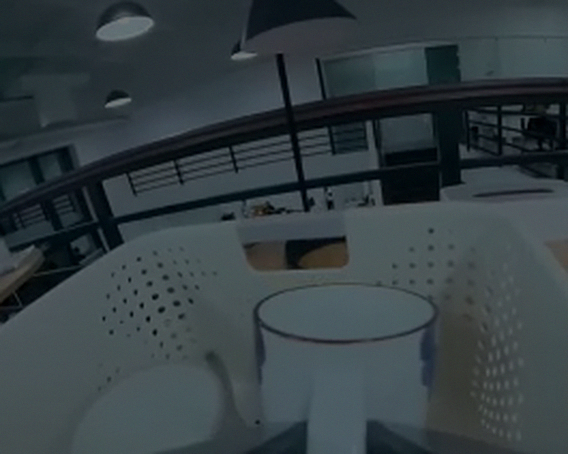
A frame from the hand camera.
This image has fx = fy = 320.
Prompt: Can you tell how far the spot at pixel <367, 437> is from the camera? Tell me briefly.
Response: The spot at pixel <367, 437> sits 3.3 inches from the camera.

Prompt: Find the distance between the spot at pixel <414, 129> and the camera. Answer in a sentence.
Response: The spot at pixel <414, 129> lies at roughly 225.3 inches from the camera.

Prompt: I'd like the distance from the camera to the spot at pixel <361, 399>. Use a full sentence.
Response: The distance between the camera and the spot at pixel <361, 399> comes out to 3.7 inches.

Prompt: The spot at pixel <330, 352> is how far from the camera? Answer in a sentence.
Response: The spot at pixel <330, 352> lies at roughly 4.1 inches from the camera.

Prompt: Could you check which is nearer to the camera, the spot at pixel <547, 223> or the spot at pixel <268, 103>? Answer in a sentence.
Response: Of the spot at pixel <547, 223> and the spot at pixel <268, 103>, nearest the camera position is the spot at pixel <547, 223>.

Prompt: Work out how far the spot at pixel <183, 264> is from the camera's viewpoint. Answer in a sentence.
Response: The range from the camera to the spot at pixel <183, 264> is 9.2 inches.

